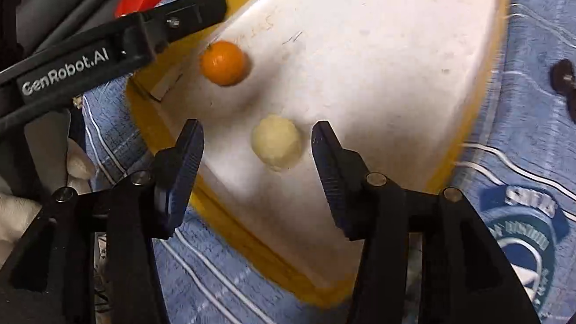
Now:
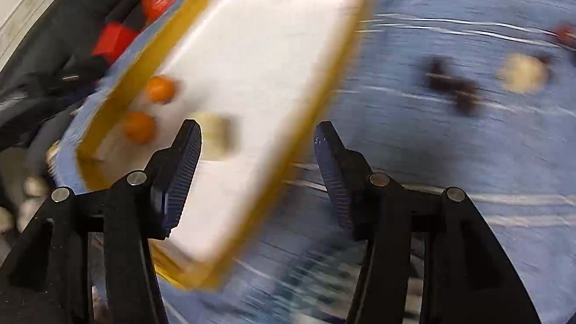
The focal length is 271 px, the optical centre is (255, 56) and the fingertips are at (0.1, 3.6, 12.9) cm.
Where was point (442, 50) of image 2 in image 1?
[567, 58]
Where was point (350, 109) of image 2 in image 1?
[497, 90]
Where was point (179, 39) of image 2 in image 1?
out of view
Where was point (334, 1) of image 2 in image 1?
out of view
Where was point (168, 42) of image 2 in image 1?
out of view
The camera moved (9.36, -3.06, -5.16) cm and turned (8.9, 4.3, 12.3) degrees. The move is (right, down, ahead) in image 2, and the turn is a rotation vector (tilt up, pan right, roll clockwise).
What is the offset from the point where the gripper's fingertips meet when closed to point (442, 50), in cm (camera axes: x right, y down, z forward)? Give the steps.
In image 1: (567, 58)
Lens distortion: too large to triangulate
Depth ≈ 18.6 cm
Right of the camera ≈ 15.6 cm
Down from the camera ≈ -0.4 cm
From the fingertips = (right, down, depth) - fingertips = (15.6, -0.4, 18.6) - (0.1, 3.6, 12.9) = (15.5, -4.0, 5.7) cm
Would the fingertips close on that exact spot? no
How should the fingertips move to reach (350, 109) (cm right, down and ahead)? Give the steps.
In image 1: (497, 90)
Lens distortion: too large to triangulate
Depth ≈ 19.5 cm
Right of the camera ≈ 7.3 cm
Down from the camera ≈ 4.1 cm
From the fingertips = (right, down, depth) - fingertips = (7.3, 4.1, 19.5) - (0.1, 3.6, 12.9) = (7.2, 0.5, 6.6) cm
Would the fingertips close on that exact spot? no
